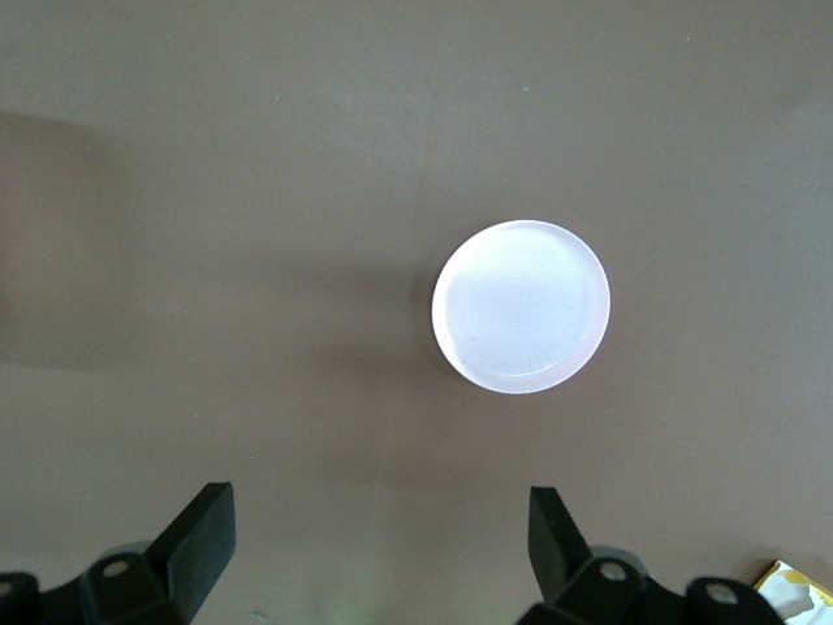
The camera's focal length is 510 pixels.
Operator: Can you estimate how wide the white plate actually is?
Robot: 7.4 inches.
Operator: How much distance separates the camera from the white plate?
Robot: 21.1 inches.
